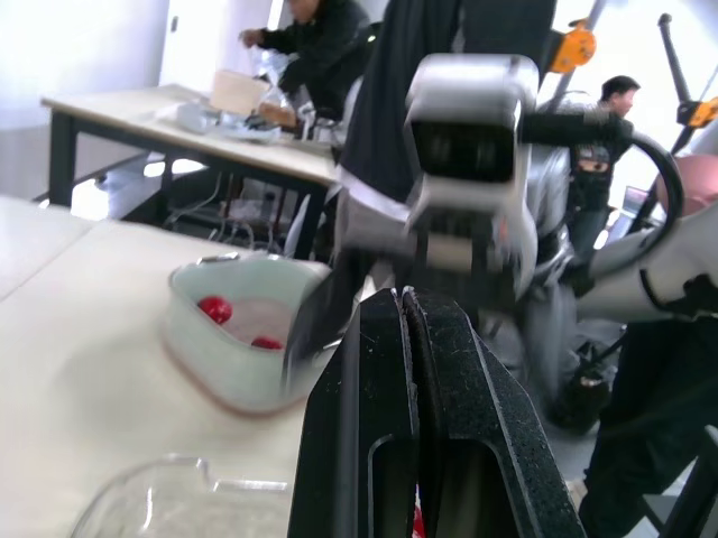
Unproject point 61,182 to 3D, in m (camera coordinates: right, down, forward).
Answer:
(-0.784, -0.224, 1.141)

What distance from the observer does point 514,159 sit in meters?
0.17

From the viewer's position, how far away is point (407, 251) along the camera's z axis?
0.19 m

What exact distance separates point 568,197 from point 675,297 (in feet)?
0.32

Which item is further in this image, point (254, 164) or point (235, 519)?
point (254, 164)

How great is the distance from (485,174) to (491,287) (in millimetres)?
48

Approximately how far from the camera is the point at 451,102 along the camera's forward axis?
0.526ft

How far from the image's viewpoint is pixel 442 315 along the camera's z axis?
3.03 inches

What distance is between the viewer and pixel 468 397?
0.201ft

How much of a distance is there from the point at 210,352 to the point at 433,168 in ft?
0.81

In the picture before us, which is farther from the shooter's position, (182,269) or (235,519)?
(182,269)

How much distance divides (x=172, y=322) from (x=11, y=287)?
189mm

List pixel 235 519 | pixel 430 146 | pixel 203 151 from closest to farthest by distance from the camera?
1. pixel 430 146
2. pixel 235 519
3. pixel 203 151

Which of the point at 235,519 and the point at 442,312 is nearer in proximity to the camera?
the point at 442,312

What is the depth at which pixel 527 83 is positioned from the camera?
0.17 m

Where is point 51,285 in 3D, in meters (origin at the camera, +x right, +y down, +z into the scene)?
(-0.318, 0.018, 0.448)

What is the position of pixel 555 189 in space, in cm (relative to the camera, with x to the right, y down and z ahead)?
(11.0, -4.4, 24.8)

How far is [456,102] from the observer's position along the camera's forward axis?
160 mm

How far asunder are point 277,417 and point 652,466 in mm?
987

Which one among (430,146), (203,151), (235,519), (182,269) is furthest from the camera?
(203,151)

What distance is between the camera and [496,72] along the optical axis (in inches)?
6.35

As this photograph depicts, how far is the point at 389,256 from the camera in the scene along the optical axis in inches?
7.70
